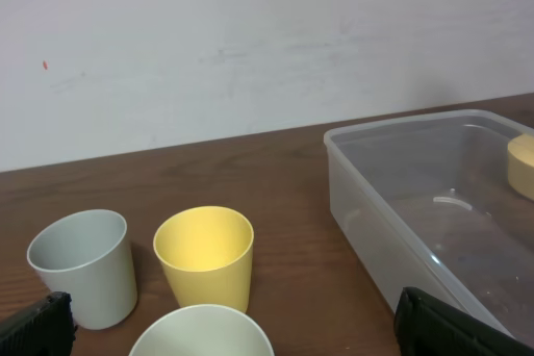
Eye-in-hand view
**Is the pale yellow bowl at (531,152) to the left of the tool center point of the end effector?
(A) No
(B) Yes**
A

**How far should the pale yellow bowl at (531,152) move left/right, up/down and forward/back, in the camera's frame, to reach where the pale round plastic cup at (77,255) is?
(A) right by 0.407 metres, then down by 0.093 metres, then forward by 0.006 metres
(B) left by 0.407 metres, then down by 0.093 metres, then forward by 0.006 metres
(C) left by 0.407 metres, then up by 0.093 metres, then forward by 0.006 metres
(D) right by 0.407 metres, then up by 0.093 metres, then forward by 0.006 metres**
B

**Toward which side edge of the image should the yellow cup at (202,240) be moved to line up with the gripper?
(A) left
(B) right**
B

